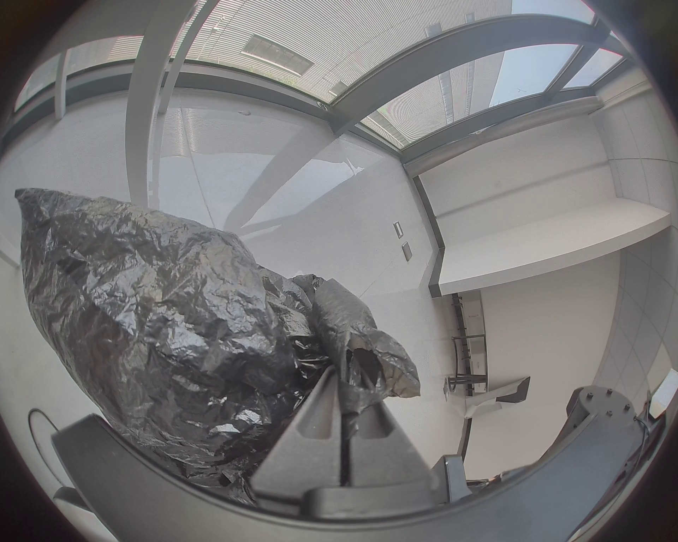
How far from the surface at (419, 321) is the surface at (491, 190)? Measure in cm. Approx. 189.0 cm.
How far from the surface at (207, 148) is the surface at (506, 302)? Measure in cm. Approx. 303.0 cm.
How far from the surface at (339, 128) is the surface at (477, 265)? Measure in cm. Approx. 151.0 cm.
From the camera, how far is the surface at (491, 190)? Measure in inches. Approx. 65.5 in.
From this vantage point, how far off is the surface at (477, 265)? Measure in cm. Approx. 137.3 cm.
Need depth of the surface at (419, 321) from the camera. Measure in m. Approx. 1.152 m.
